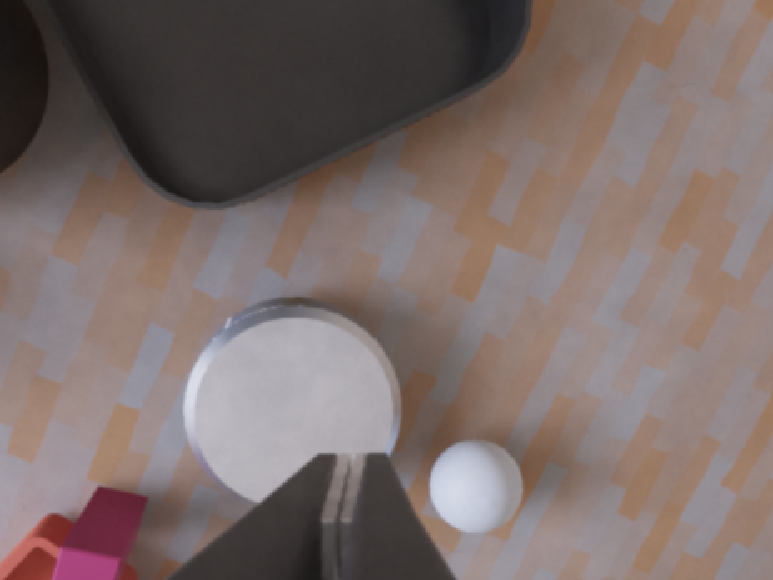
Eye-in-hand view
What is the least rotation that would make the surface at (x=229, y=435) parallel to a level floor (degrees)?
0
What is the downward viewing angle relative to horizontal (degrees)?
79
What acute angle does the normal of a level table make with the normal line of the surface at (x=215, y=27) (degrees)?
0
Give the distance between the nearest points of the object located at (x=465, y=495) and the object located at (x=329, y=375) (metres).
0.024
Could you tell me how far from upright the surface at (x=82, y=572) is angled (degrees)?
90
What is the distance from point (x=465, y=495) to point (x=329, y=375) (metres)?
0.075
